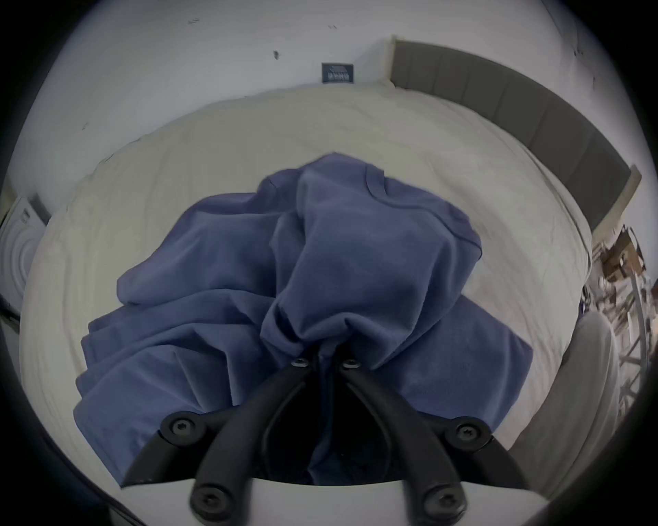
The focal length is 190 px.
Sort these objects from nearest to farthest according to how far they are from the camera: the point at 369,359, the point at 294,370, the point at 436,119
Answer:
the point at 294,370 < the point at 369,359 < the point at 436,119

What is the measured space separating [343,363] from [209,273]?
0.355 feet

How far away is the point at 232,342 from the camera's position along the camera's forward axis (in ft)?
0.326

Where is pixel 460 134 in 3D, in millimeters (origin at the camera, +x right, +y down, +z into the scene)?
(318, -314, 333)

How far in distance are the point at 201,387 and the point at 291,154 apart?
10.35 inches

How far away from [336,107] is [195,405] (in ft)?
1.775

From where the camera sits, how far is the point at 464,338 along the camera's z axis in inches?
4.77

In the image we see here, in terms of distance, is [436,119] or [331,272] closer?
[331,272]

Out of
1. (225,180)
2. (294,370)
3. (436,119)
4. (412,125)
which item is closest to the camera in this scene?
(294,370)

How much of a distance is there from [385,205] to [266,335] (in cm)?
12.4

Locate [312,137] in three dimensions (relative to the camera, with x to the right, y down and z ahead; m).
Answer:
(-0.025, -0.193, 0.257)

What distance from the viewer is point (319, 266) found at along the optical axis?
105 mm

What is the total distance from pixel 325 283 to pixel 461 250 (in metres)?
0.117

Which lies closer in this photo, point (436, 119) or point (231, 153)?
point (231, 153)

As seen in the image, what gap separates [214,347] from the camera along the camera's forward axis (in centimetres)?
10.1

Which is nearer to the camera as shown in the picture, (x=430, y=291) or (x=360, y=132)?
(x=430, y=291)

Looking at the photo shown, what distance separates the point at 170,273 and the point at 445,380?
218mm

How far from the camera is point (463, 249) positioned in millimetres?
137

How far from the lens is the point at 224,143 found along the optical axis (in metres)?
0.256

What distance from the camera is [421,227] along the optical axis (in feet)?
0.428

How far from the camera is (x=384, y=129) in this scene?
288mm

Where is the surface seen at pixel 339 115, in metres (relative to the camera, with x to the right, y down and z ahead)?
(0.020, -0.300, 0.319)

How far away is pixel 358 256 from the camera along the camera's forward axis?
10.8 centimetres
